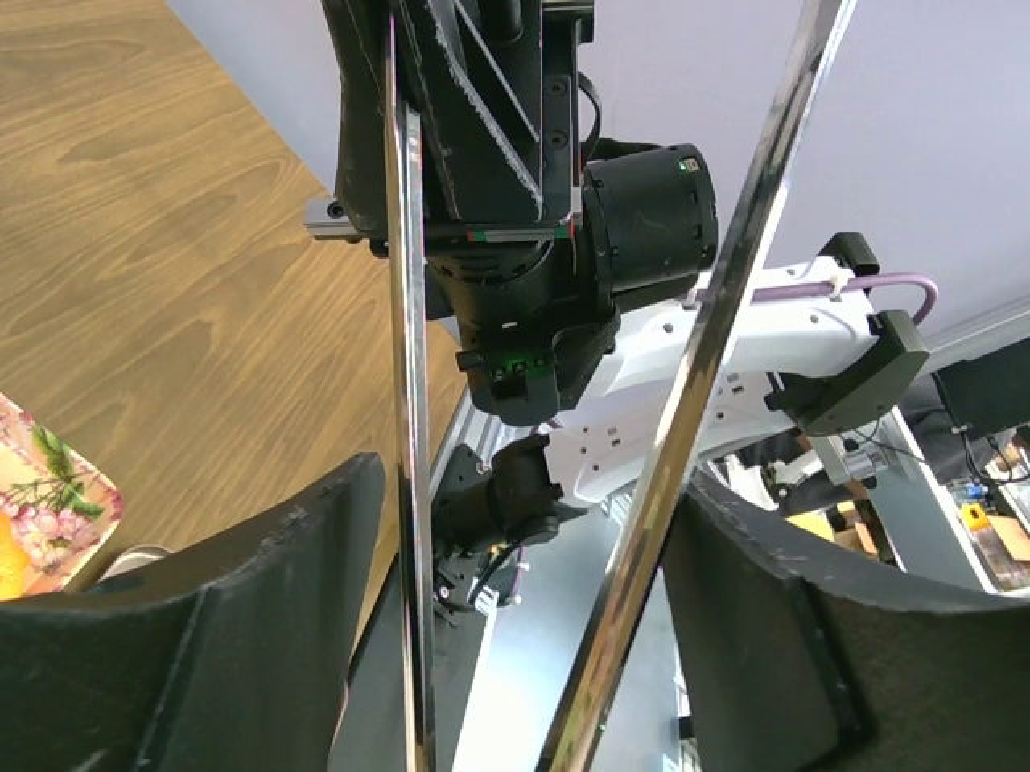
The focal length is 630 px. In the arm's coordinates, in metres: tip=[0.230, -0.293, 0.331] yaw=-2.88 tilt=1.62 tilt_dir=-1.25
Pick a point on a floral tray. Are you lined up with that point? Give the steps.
Floral tray: pixel (58, 505)
Where the gripper would land if it went straight down: left of the picture
Gap right in the picture ≈ -0.026 m (measured parallel to the ground, though from here the point appears right of the landing spot)
Gap up in the picture ≈ 0.112 m
Picture right, in the arm's axes = (cos(yaw), sin(yaw)) = (cos(-2.88), sin(-2.88)) = (-0.966, -0.259)
Picture up, in the arm's axes = (-sin(yaw), cos(yaw)) = (0.259, -0.966)
Move = gap right · picture right + gap up · picture up = -0.026 · (-0.966, -0.259) + 0.112 · (0.259, -0.966) = (0.054, -0.101) m
New position = tip + move = (0.230, -0.293) + (0.054, -0.101) = (0.284, -0.394) m
Distance to move = √(0.054² + (-0.101)²) = 0.115 m
Lined up (within 0.02 m)? 0.115 ≥ 0.02, so no
